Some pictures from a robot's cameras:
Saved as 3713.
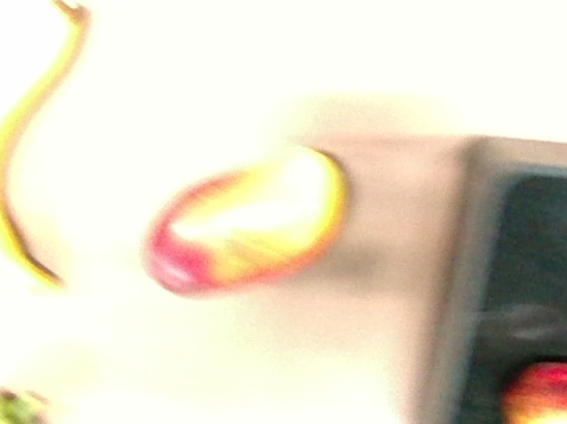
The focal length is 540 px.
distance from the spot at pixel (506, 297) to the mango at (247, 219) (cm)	18
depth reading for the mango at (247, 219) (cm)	29
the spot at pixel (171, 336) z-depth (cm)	38
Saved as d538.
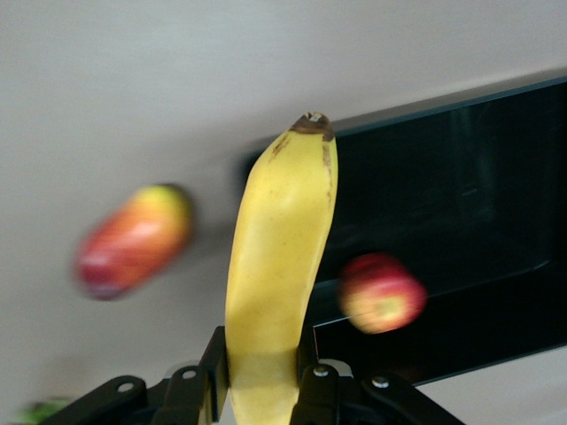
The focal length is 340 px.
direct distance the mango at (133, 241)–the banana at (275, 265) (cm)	19
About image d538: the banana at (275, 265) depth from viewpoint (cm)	13
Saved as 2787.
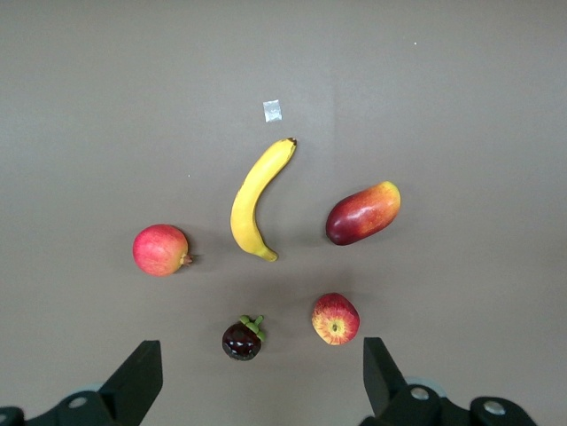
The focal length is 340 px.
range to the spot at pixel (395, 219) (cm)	53
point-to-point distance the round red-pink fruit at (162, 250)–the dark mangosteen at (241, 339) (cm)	18
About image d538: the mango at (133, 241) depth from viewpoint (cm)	28
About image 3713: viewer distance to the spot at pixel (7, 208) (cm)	36
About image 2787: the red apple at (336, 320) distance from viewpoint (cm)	50
